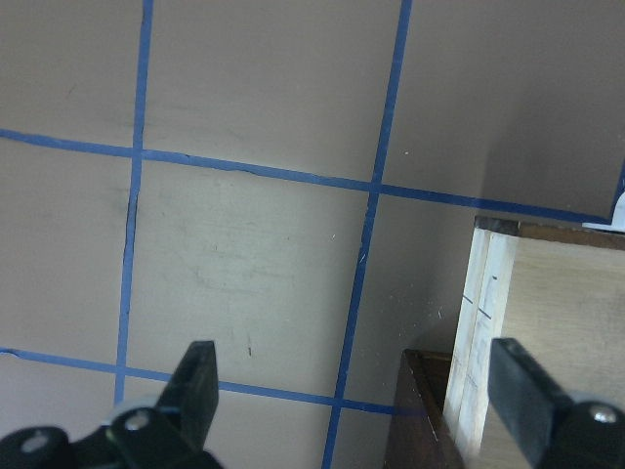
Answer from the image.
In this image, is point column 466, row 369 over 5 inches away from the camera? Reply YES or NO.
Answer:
YES
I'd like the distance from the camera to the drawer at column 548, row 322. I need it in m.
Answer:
0.321 meters
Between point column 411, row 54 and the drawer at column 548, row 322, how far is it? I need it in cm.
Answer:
26.9 centimeters
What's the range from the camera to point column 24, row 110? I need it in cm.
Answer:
44.9 centimeters
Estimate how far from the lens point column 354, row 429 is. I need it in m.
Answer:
0.503 meters
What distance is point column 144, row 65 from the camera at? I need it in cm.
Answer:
43.9 centimeters
